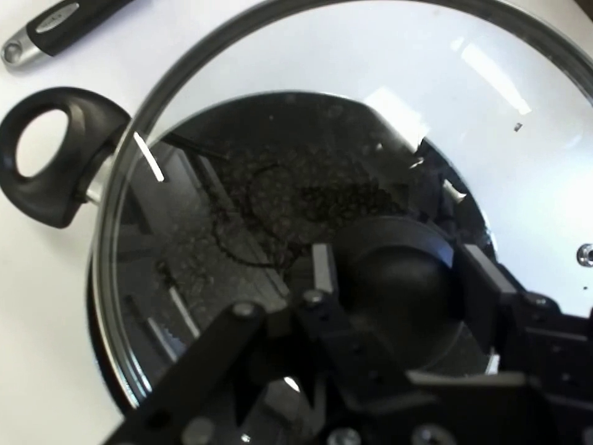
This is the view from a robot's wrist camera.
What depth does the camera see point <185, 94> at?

22.4 cm

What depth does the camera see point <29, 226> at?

37.0 cm

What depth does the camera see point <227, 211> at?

22.5 cm

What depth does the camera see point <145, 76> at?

37.1 cm

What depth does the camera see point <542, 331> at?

10.5 cm

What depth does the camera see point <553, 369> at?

9.1 cm

